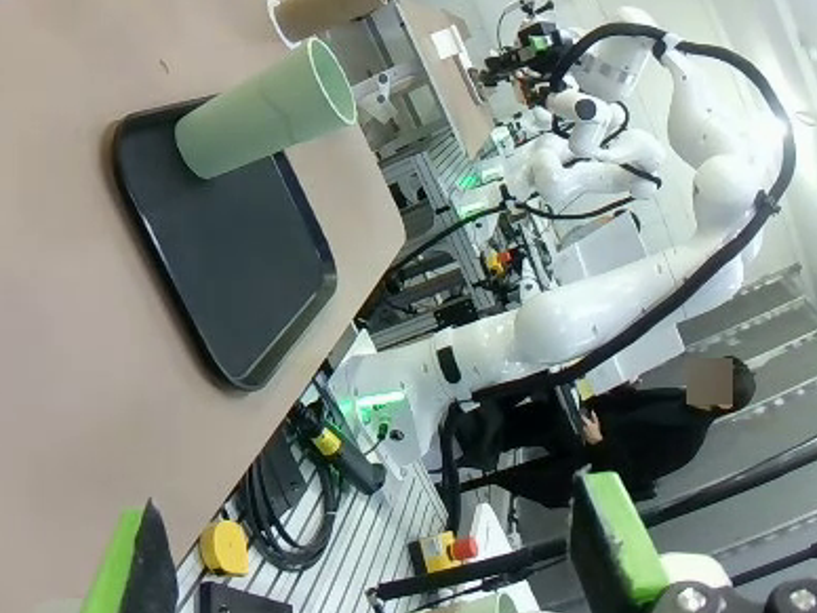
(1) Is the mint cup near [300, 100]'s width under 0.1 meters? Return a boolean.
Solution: true
